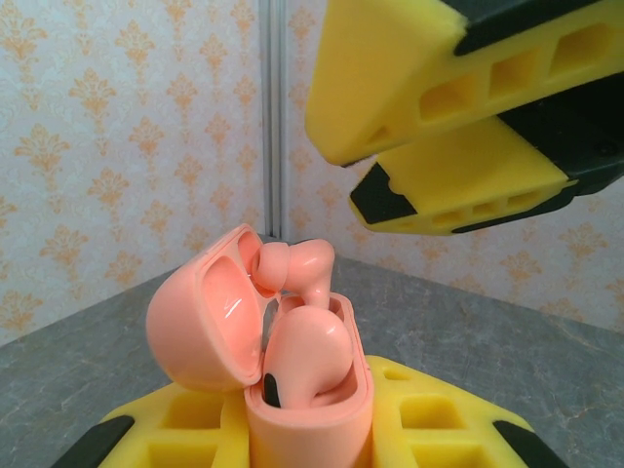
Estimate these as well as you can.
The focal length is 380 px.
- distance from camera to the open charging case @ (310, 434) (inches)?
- About 2.1in
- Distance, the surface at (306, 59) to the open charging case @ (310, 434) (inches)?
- About 29.1in
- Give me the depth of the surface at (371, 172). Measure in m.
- About 0.130m
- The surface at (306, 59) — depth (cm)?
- About 70.4cm
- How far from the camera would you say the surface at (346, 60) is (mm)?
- About 77mm
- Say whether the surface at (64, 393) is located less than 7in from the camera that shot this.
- No
